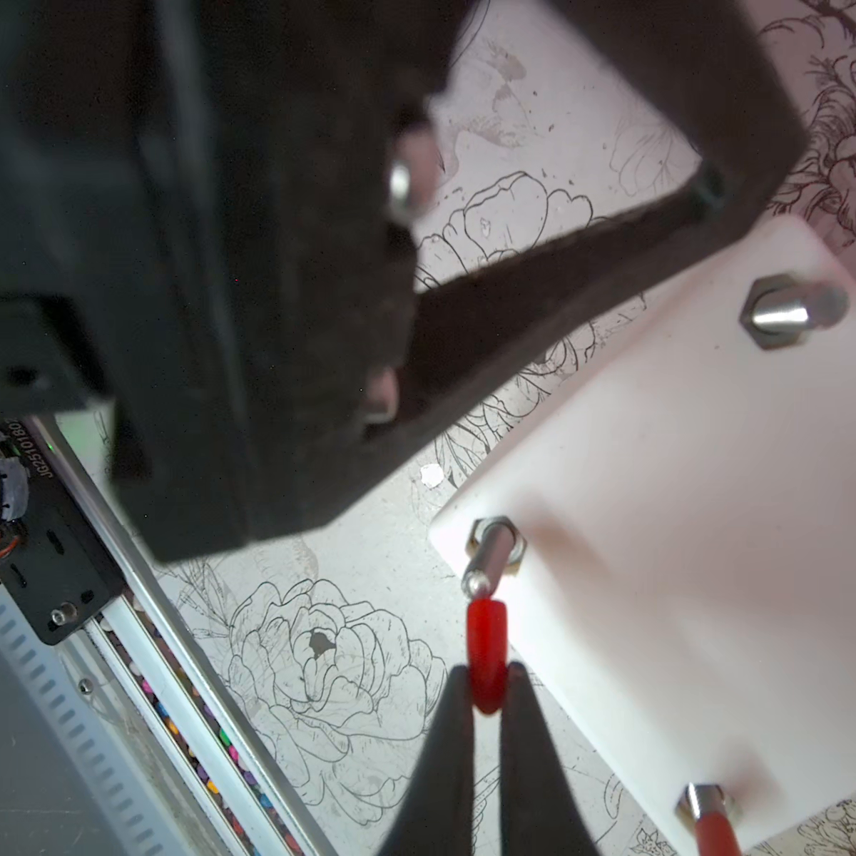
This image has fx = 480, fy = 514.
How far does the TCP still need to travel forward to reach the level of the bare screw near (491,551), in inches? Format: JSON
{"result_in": 0.9}
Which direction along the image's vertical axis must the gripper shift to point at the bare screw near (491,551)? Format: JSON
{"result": "up"}
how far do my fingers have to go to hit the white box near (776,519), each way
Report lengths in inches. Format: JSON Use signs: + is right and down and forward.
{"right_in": 2.5, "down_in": -0.9, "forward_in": 0.9}
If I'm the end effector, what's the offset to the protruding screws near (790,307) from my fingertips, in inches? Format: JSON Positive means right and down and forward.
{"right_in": 2.3, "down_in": -2.5, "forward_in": 1.2}
